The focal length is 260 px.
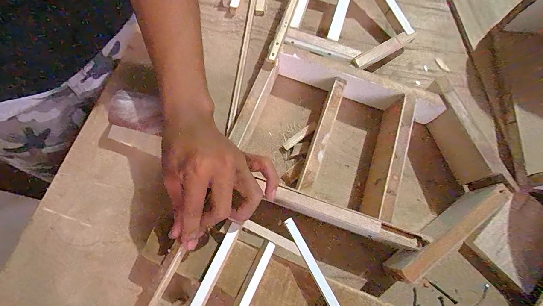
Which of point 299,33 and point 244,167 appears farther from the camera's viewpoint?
point 299,33

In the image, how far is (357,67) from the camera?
0.37 metres

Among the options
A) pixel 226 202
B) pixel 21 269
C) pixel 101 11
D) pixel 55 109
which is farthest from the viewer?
pixel 55 109

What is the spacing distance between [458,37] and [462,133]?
205mm

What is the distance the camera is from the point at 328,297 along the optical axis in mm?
249

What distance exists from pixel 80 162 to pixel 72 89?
129mm

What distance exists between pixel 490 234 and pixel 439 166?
0.11 metres

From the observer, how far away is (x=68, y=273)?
12.71 inches

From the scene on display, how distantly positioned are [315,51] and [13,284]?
0.50 m

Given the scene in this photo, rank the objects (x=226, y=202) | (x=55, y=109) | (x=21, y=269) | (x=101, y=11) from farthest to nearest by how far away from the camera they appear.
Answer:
1. (x=55, y=109)
2. (x=101, y=11)
3. (x=21, y=269)
4. (x=226, y=202)

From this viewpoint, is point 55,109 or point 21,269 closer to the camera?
point 21,269

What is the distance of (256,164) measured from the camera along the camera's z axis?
27.5 cm

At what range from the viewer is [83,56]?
396 millimetres

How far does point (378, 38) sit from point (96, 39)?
1.509ft

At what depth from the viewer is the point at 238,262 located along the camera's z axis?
279 mm

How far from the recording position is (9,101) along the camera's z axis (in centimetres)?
36.4

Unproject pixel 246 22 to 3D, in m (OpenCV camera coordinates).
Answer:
(-0.045, -0.229, 0.449)

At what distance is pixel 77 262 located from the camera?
0.33 metres

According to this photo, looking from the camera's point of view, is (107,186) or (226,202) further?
(107,186)

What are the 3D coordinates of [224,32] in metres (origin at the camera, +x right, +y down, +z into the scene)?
(-0.083, -0.214, 0.454)

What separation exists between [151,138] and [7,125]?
22.3 cm

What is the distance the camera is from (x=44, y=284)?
31.5 centimetres

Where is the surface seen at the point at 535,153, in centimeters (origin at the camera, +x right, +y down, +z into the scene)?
(50.9, 0.0, 49.4)
